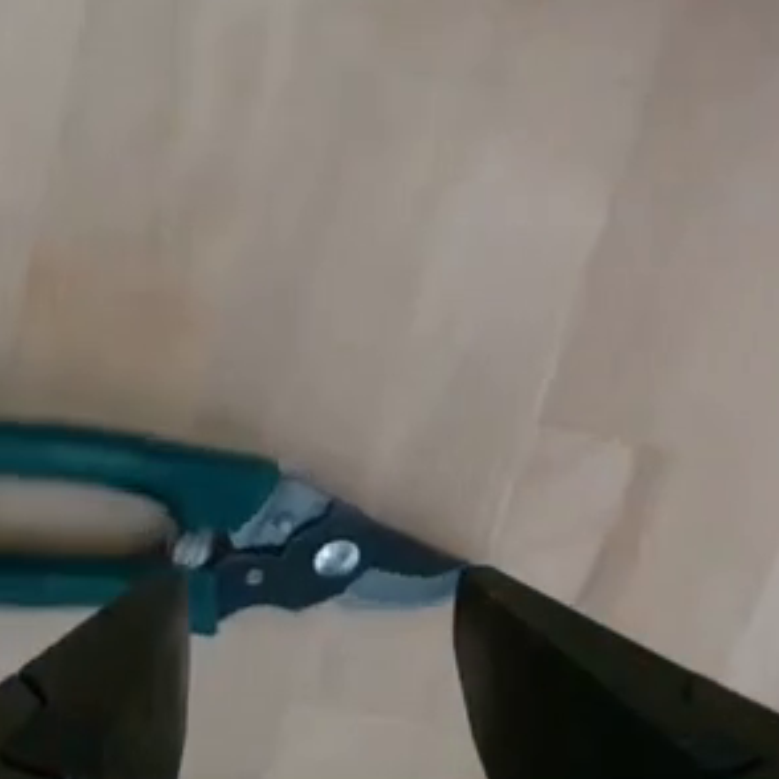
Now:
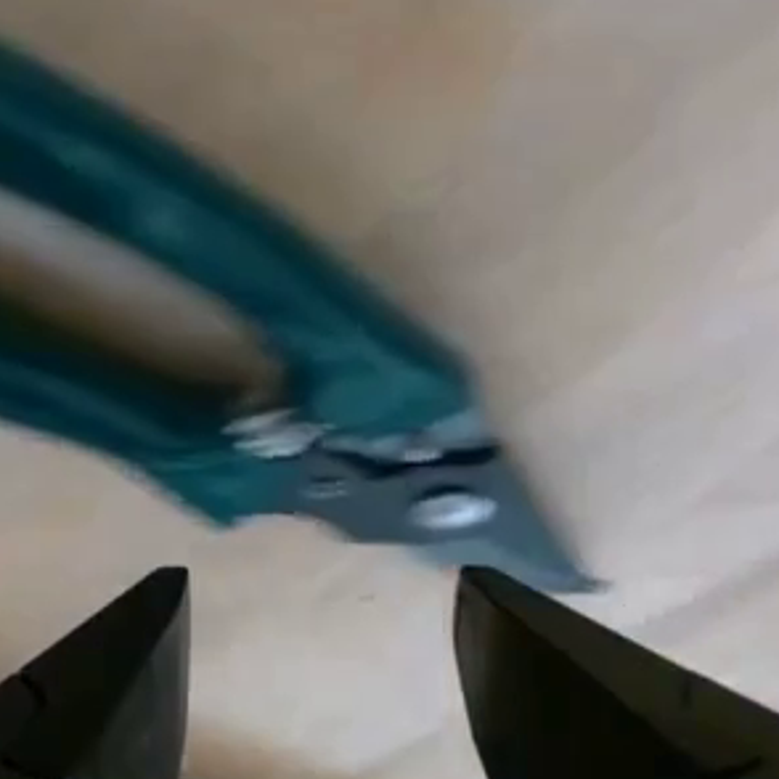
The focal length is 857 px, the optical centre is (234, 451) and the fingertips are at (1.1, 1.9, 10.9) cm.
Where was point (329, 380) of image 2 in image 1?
[188, 499]
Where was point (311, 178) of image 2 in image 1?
[145, 416]
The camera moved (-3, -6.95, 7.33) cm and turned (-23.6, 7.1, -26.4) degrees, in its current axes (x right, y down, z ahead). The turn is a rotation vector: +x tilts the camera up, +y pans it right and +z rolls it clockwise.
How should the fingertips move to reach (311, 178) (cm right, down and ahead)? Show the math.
Match in image 1: (145, 416)
Lens distortion: small
Corrected for the turn = (145, 416) rotated by (23.6, -7.1, 26.4) degrees = (138, -28)
Shift in y = -28 - 178 = -206 px
Pixels from centre = -28 - 451 = -479 px
Depth = (focal length * move down - pixels from centre * move ahead) / shift = (857 * (-6.95) - (-479) * 7.33) / (-206) = (-5956.15 - (-3511.07)) / (-206) = -2445.08 / (-206) = 11.9 cm
Right of the camera = (x - centre x) * depth / focal length = (311 - 234) * 11.9 / 857 = 1.1 cm
Down from the camera = (y - centre y) * depth / focal length = (178 - 451) * 11.9 / 857 = -3.8 cm
Offset = (right, down, depth) - fingertips = (1.1, -3.8, 11.9) - (1.1, 1.9, 10.9) = (0.0, -5.7, 1.0) cm
If I closed now, would that point be between the fingertips? no
